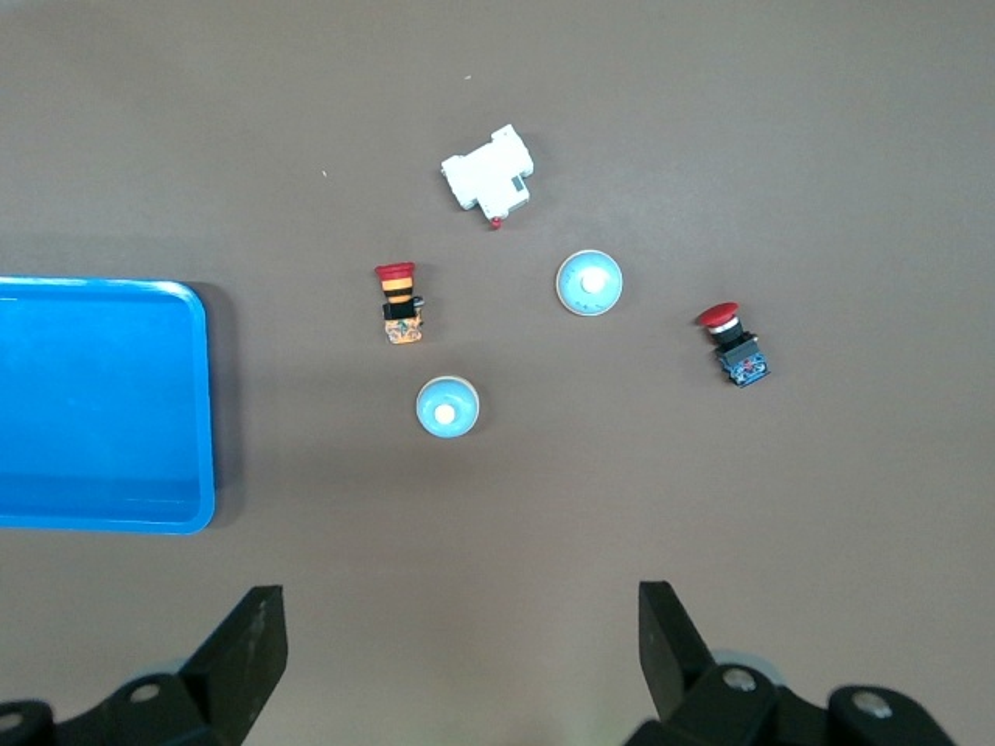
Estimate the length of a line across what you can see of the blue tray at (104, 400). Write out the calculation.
Actual size ≈ 26.0 cm
Edge pixels: (107, 280), (107, 529)
Apparent size = 529 - 280 = 249 px
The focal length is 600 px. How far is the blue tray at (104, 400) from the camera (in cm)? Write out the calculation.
Distance = focal length · actual size / apparent size = 600 · 26.0 / 249 = 62.7 cm
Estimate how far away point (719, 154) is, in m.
0.574
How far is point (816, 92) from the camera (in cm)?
56.1
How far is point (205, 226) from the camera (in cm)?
60.4
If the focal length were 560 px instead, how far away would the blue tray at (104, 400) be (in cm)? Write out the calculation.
Distance = focal length · actual size / apparent size = 560 · 26.0 / 249 = 58.5 cm
